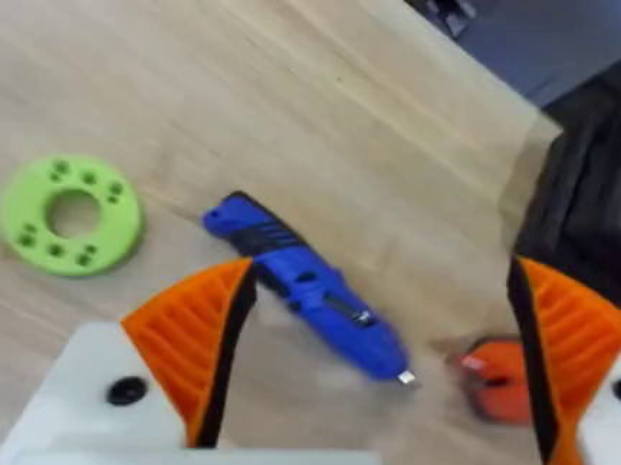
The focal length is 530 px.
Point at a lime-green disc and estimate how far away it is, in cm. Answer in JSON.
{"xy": [78, 256], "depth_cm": 37.5}
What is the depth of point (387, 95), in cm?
51.5
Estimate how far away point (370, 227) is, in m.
0.488
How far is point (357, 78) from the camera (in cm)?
50.4
